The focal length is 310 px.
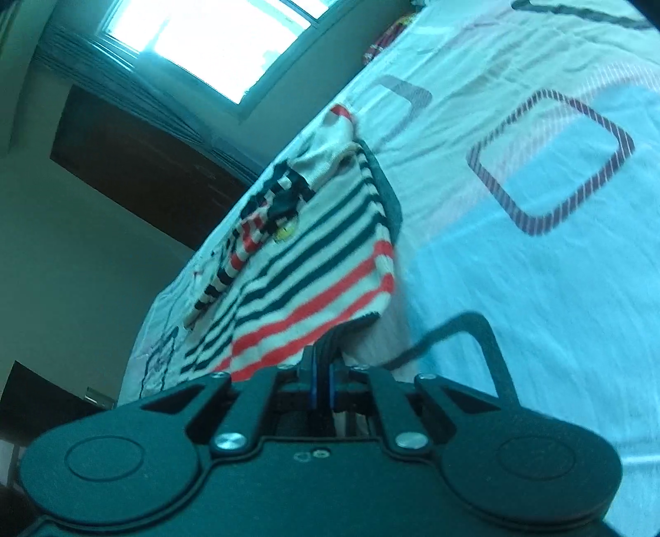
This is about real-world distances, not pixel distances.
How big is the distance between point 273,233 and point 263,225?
0.023 metres

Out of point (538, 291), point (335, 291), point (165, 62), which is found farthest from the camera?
point (165, 62)

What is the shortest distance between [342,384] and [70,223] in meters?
2.732

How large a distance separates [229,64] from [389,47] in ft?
5.787

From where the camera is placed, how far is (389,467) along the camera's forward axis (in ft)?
0.167

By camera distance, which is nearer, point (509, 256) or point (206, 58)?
point (509, 256)

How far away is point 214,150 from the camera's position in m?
1.907

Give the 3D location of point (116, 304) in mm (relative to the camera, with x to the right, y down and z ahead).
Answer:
(-1523, 165, 1896)

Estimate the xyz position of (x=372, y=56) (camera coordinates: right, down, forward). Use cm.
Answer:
(25.8, -116.5, 126.4)

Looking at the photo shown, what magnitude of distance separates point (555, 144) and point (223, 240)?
687 mm

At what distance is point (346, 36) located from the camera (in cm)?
152.4

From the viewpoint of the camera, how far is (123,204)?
2.242 meters

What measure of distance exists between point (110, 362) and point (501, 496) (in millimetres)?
2243

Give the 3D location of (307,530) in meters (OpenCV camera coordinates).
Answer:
(-0.002, 0.040, 0.038)

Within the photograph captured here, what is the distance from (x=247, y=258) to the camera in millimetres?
457

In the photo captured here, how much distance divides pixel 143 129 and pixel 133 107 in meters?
0.258

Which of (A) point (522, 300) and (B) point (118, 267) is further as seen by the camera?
(B) point (118, 267)

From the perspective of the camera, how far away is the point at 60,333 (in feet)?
4.816

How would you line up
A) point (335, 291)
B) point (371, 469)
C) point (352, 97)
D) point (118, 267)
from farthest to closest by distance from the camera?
point (118, 267) > point (352, 97) > point (335, 291) > point (371, 469)

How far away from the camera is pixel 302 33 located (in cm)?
153.3

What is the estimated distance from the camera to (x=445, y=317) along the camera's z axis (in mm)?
167

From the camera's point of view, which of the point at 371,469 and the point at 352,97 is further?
the point at 352,97

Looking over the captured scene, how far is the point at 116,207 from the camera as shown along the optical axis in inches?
87.20
